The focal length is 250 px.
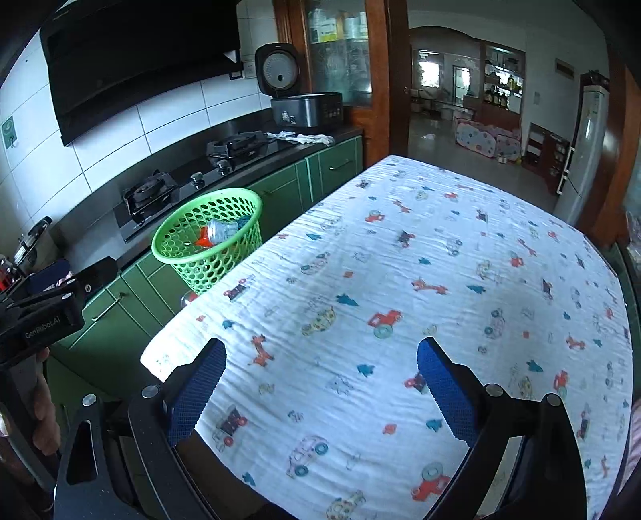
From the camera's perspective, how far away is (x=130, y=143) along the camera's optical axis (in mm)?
710

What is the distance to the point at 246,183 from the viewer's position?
2.405ft

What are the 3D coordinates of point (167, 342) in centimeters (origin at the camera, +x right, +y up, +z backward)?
(-21.7, -10.1, -29.4)

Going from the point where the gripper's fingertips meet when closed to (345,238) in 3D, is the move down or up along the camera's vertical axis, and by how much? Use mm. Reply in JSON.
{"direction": "up", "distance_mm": 94}

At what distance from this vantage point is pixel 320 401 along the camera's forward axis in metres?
0.24

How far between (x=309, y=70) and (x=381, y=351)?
140.3cm

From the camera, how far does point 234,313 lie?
1.080ft

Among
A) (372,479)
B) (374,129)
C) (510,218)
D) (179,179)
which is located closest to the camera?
(372,479)

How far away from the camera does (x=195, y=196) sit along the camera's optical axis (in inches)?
26.03

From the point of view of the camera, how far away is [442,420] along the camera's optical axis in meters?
0.20

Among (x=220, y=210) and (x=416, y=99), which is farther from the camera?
(x=416, y=99)

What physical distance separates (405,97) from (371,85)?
22.3cm

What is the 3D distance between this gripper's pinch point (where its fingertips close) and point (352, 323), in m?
0.18

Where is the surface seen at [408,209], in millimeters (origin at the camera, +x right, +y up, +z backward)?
(178, 127, -465)

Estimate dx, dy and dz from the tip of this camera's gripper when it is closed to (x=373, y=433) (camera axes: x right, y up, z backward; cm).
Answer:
(5.3, -12.5, -7.6)

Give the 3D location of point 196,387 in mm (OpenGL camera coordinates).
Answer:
(-47, -44, -78)

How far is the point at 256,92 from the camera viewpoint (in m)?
1.05

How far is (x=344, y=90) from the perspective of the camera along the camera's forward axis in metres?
1.05

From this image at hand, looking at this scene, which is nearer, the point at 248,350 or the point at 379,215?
the point at 248,350

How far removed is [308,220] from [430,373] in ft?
1.32

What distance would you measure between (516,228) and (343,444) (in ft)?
1.71

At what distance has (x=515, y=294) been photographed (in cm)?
29.4

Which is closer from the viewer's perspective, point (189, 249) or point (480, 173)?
point (189, 249)

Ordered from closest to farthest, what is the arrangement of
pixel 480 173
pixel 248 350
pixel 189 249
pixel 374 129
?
pixel 248 350, pixel 189 249, pixel 374 129, pixel 480 173

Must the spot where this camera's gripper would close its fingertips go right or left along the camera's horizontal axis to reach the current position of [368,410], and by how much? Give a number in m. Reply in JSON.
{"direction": "right", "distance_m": 0.049}

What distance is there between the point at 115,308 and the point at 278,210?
2.192ft

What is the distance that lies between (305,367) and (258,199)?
0.38 m
